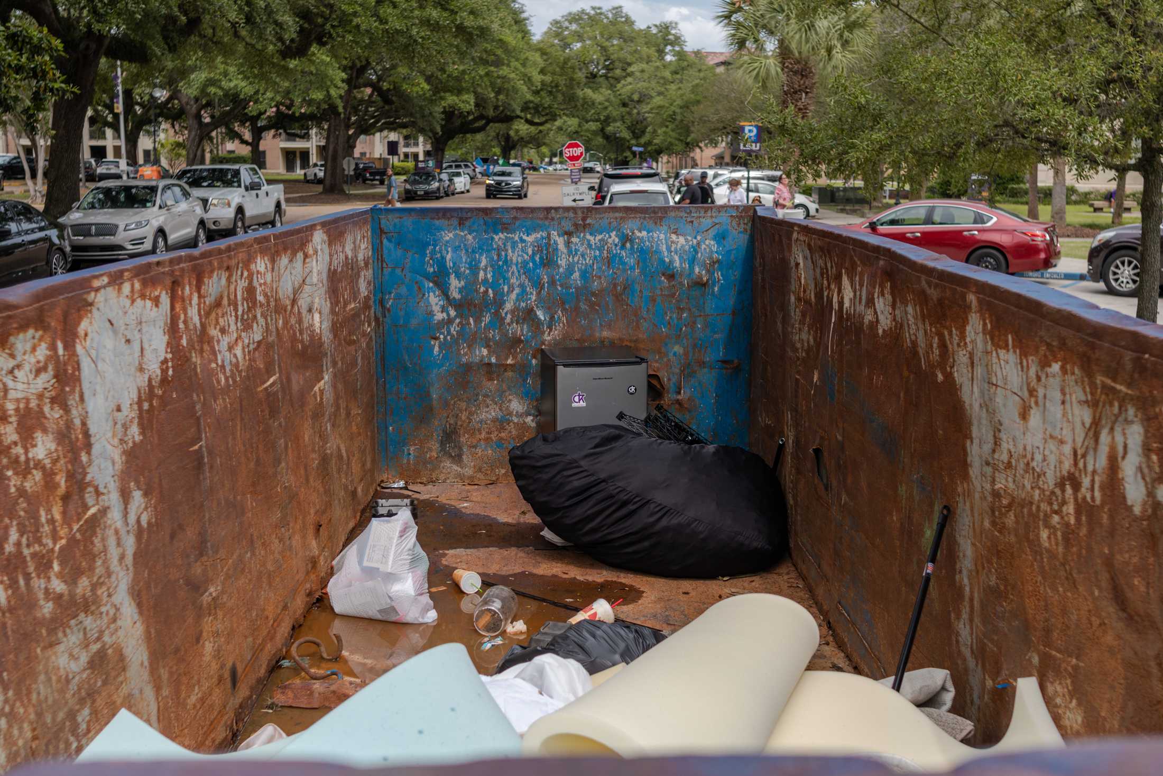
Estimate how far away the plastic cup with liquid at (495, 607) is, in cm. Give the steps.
Opposite edges: (495, 585), (495, 635)
True size ≈ 25.0 cm
Size in pixels = 635 - 585 = 50 px
Focal length ≈ 1050 px
Depth = focal length × true size / size in pixels = 1050 × 25.0 / 50 = 525.0 cm
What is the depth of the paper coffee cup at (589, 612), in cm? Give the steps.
Opposite edges: (569, 619), (614, 618)
True size ≈ 22.3 cm
Size in pixels = √((614 - 569)² + (619 - 618)²) = 45 px
Depth = focal length × true size / size in pixels = 1050 × 22.3 / 45 = 520.3 cm
